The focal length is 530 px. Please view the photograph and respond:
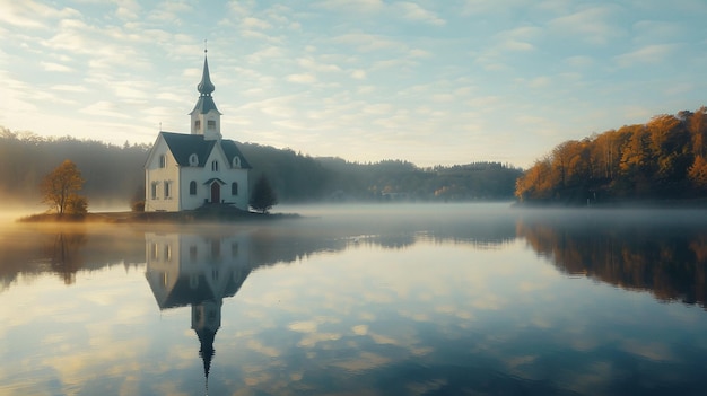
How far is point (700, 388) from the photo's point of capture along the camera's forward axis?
794 cm

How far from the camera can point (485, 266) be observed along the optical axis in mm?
21047

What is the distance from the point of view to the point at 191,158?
2461 inches

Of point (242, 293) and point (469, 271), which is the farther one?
point (469, 271)

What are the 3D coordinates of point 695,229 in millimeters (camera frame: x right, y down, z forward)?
(27183, 2516, 42062)

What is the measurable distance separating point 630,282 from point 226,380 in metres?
14.2

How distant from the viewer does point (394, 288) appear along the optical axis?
53.8 feet

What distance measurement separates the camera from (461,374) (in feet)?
28.3

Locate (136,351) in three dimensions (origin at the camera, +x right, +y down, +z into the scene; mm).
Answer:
(-4077, 2881, 9914)

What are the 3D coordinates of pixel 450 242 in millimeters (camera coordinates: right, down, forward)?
(5942, 2710, 32531)

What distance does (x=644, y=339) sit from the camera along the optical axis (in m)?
10.7

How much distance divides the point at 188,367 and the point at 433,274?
11.6m

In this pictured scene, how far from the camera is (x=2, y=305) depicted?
1377cm

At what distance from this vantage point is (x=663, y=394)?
25.4ft

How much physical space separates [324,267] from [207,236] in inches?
709

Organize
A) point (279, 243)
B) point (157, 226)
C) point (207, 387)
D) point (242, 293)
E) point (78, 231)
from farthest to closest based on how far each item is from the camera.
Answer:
1. point (157, 226)
2. point (78, 231)
3. point (279, 243)
4. point (242, 293)
5. point (207, 387)

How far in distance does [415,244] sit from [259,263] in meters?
11.8

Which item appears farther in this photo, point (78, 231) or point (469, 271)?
point (78, 231)

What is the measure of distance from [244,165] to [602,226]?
1652 inches

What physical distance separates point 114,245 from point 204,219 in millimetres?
29045

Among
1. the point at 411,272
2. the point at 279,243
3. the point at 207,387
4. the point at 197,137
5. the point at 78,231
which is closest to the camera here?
the point at 207,387

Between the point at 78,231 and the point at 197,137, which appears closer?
the point at 78,231

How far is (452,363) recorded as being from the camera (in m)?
9.14
